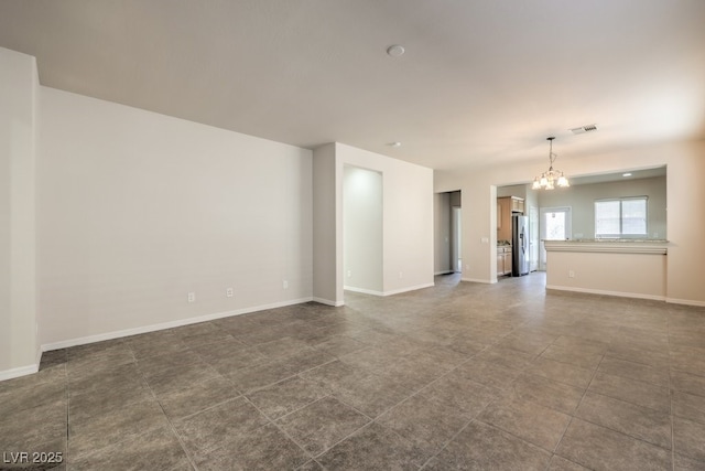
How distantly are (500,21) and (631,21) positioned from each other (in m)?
0.96

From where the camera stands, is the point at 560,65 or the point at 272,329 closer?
the point at 560,65

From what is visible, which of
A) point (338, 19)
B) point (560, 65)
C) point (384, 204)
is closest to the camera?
point (338, 19)

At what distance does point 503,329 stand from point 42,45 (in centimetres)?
550

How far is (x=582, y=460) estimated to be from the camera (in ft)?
5.50

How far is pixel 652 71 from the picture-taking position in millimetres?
2953

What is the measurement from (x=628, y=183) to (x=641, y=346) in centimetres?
776

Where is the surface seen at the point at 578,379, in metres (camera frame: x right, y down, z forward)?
(1.91, 1.22, 2.61)

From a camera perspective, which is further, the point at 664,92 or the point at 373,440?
the point at 664,92

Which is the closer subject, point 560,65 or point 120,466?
point 120,466

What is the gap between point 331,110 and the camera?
391cm

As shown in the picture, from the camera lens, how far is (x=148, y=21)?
2.28 m

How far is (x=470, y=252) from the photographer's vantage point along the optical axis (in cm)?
787

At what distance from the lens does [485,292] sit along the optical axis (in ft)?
21.0

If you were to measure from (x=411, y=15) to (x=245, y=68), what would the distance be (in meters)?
1.61

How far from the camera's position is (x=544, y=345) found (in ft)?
11.1

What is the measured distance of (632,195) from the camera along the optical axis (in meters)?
8.79

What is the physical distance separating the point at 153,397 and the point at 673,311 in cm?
695

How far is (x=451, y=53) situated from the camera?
265 cm

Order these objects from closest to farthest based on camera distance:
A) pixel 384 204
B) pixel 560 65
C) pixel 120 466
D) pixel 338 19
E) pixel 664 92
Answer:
pixel 120 466 < pixel 338 19 < pixel 560 65 < pixel 664 92 < pixel 384 204

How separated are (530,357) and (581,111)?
310 centimetres

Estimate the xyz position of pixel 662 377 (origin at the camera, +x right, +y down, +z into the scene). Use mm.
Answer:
(2641, 1210, 2641)

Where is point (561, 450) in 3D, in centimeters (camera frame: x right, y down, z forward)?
(118, 122, 175)
